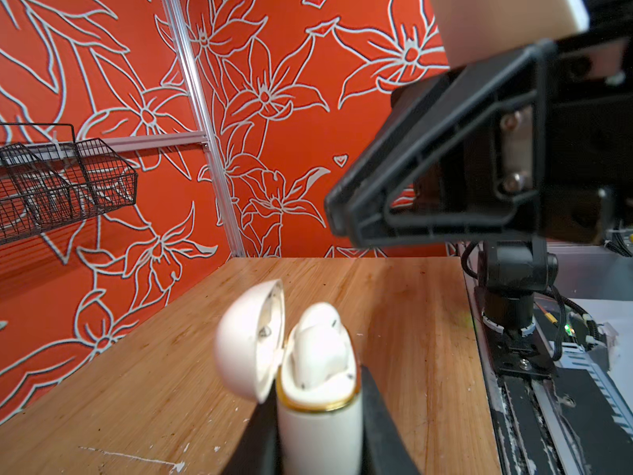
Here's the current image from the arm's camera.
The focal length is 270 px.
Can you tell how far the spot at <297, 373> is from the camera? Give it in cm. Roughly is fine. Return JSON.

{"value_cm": 6}

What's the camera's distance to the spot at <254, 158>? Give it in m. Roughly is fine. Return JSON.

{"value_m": 0.86}

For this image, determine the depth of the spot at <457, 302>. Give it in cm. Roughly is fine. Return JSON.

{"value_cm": 50}

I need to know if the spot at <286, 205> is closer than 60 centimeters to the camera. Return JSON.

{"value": false}

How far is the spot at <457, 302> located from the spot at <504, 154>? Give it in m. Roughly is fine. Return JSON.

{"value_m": 0.47}

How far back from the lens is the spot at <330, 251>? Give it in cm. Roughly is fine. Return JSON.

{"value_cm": 87}

